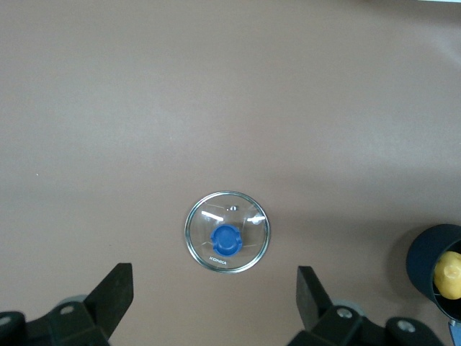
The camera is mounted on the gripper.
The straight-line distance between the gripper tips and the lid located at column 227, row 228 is 36.2 cm.
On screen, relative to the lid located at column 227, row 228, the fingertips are lower.
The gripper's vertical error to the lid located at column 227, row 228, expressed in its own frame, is 6.8 cm down.
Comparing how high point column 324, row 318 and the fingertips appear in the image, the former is lower.
